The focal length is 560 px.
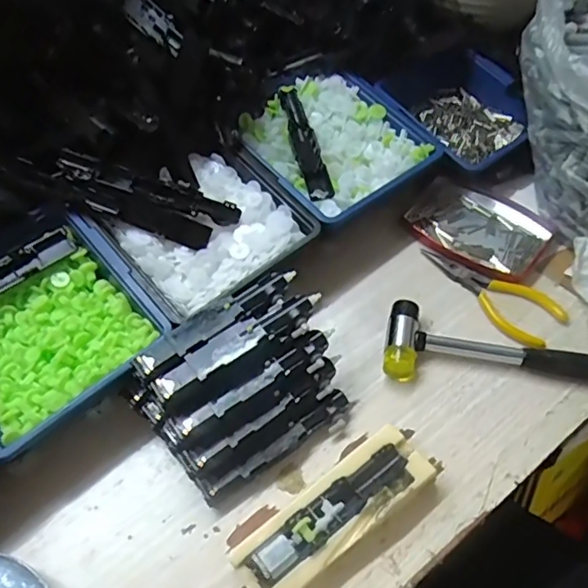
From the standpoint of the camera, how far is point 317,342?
0.404 metres

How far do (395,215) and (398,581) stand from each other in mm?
311

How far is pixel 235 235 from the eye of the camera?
0.468 meters

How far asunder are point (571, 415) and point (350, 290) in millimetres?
197

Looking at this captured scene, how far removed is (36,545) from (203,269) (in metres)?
0.225

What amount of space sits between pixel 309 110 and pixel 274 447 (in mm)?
319

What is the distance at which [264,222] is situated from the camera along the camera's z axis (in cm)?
47.1

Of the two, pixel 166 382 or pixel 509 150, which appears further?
pixel 509 150

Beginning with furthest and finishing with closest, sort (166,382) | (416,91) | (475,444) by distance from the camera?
1. (416,91)
2. (475,444)
3. (166,382)

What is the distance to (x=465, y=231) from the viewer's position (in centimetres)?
52.2

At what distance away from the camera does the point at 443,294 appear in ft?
1.580

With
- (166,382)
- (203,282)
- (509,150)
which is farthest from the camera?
(509,150)

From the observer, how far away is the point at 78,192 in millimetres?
454

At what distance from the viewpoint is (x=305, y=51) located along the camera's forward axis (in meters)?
0.541

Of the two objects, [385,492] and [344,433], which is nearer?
[385,492]

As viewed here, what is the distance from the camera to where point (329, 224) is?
462 millimetres

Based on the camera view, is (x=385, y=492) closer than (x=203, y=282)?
Yes

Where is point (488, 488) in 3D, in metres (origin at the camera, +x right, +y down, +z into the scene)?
(0.133, 0.133, 0.384)

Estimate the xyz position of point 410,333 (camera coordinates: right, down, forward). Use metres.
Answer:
(0.090, 0.031, 0.437)

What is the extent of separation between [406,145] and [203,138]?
0.605 ft

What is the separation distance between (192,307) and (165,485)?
0.429 feet

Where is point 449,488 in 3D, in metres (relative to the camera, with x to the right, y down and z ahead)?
(0.106, 0.133, 0.386)

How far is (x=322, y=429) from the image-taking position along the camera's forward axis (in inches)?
16.22
